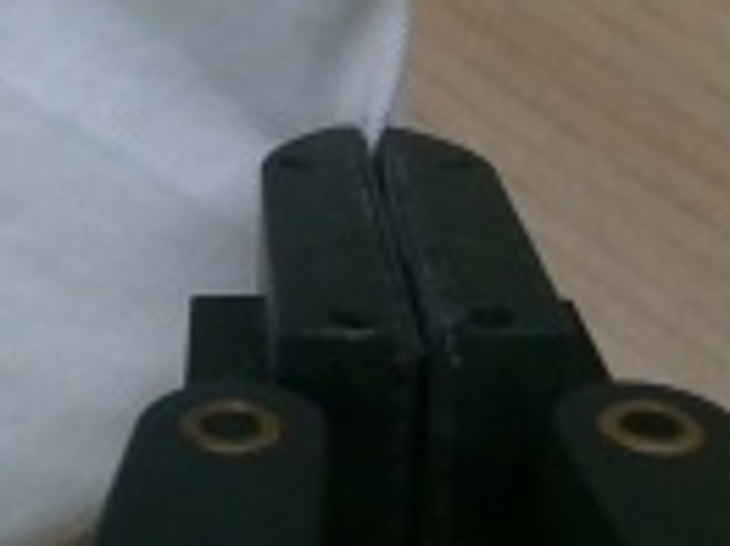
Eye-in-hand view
Q: Compare the depth of the spot at pixel 181,415 and the spot at pixel 526,58. Which is farther?
A: the spot at pixel 526,58
Q: Could you estimate how far the spot at pixel 498,298 is from the camera?
A: 8.2 cm
Q: What's the depth of the spot at pixel 727,348 in this frame?
A: 15.3 cm
Q: I want to know how far the spot at pixel 443,359 is from the camera.
A: 7.9 cm
Q: In this picture, how far from the camera is the spot at pixel 353,186?
A: 9.7 cm
Q: If I'm looking through this camera, how far away is the spot at pixel 398,247?
A: 9.1 cm
